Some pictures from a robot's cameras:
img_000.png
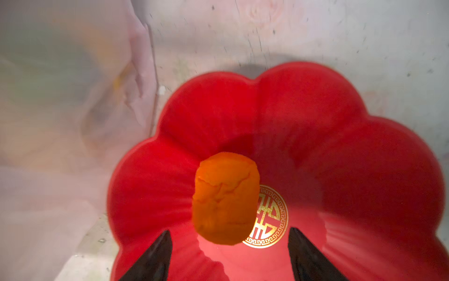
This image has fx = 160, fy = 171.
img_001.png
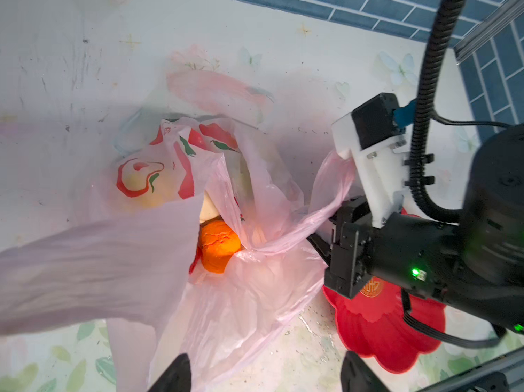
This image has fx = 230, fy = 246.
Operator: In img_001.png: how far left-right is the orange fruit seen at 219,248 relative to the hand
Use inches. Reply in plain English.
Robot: Approximately 2.2 inches to the left.
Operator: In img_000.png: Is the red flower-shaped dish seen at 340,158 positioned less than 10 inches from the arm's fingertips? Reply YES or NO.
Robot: YES.
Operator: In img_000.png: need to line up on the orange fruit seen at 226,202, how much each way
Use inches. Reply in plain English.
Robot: Shift 0.0 inches to the left and 0.4 inches up.
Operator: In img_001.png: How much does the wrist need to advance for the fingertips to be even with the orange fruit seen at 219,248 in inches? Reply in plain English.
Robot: 7.7 inches along the approach axis.
